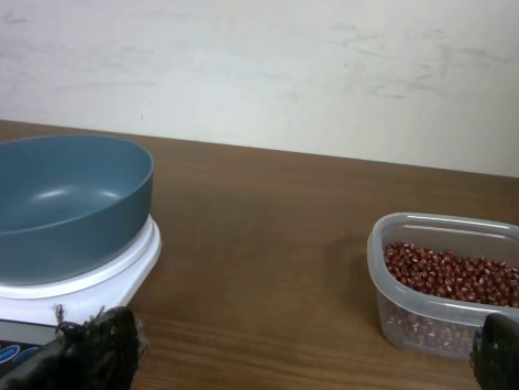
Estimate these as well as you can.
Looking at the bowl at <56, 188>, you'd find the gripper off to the right in this shot.
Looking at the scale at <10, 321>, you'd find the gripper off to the right in this shot.
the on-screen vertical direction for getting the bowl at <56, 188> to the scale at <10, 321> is down
